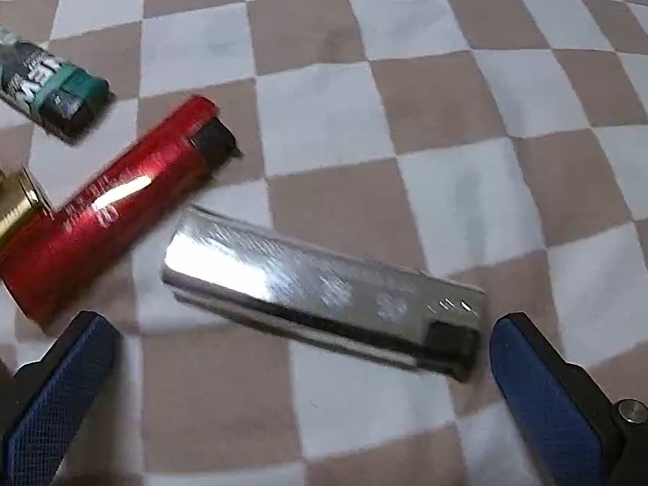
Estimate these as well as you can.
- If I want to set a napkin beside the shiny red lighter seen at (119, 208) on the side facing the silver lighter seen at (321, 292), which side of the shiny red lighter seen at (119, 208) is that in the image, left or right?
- Right.
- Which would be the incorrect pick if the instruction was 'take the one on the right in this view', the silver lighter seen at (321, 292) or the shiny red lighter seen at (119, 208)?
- The shiny red lighter.
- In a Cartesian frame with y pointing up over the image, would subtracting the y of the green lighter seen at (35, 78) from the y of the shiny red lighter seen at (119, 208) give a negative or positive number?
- Negative.
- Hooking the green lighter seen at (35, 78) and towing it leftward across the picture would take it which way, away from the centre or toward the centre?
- Away from the centre.
